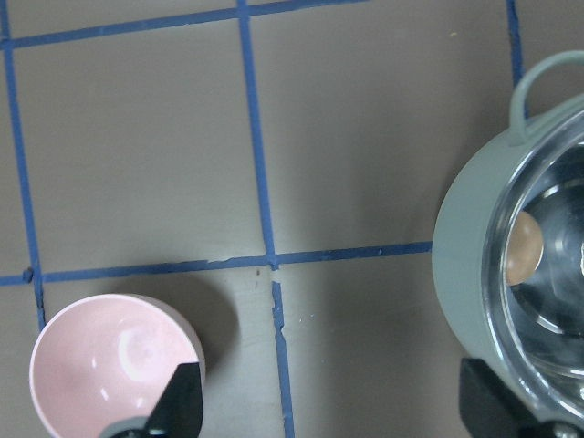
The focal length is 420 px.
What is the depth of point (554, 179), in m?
0.342
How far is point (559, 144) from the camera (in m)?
0.263
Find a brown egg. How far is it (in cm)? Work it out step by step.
Pixel: (526, 239)
Endpoints: (520, 281), (530, 216)
Apparent size = √((530 − 520)² + (281 − 216)²) = 66 px
True size ≈ 5.0 cm
Depth = focal length × true size ÷ apparent size = 420 × 5.0 ÷ 66 = 31.8 cm
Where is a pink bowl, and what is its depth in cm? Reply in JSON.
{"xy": [108, 353], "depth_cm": 40.6}
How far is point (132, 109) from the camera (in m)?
0.406
